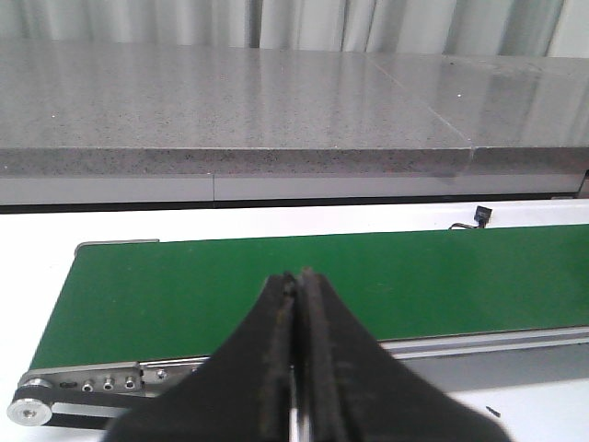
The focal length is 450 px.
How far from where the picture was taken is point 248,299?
39.7cm

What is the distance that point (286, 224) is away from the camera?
629mm

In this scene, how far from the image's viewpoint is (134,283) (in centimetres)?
40.7

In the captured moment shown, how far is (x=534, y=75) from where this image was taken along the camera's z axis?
109.0 cm

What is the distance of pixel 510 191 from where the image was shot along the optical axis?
72.8cm

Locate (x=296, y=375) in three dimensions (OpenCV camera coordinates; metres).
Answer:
(0.000, 0.035, 0.092)

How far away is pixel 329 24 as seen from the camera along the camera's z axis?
45.69 inches

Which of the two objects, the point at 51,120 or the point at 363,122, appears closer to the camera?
the point at 51,120

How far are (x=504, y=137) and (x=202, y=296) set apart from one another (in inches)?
21.26

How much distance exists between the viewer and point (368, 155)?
2.113 ft

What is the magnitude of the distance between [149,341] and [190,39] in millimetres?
963

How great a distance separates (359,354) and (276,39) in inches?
46.48

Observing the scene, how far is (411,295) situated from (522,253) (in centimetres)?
15.1

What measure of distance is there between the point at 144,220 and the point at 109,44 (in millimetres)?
664

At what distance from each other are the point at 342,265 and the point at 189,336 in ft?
0.535

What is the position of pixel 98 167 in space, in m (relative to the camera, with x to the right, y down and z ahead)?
(-0.258, -0.044, 0.598)

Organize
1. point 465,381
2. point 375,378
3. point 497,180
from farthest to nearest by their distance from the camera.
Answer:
point 497,180
point 465,381
point 375,378

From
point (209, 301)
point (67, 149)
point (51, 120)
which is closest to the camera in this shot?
point (209, 301)

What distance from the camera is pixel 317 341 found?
82 mm

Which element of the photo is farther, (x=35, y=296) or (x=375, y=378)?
(x=35, y=296)

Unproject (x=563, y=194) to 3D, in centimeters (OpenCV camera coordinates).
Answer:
(44.2, -1.0, 75.0)

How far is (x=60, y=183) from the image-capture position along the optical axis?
0.610 meters

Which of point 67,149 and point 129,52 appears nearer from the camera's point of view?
point 67,149
